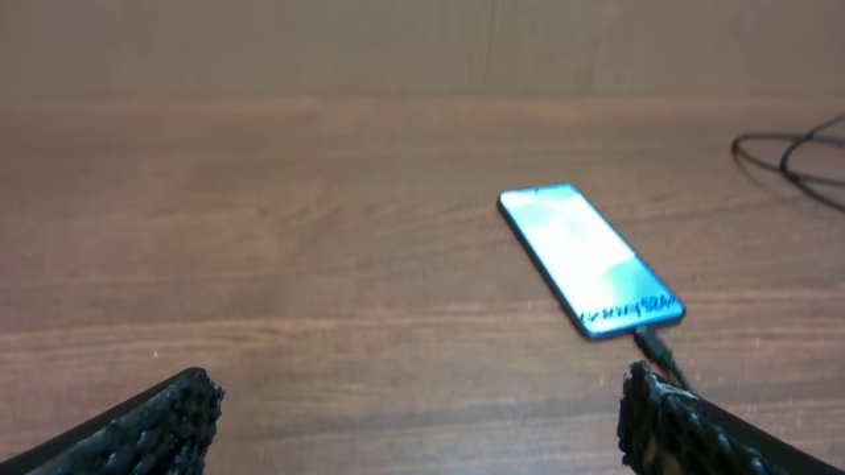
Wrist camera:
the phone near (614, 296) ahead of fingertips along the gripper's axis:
0.171m
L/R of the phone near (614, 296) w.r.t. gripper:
Right
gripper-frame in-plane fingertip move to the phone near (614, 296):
Right by 0.129m, down by 0.090m
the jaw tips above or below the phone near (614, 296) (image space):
Below
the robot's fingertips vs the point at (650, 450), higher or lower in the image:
Higher
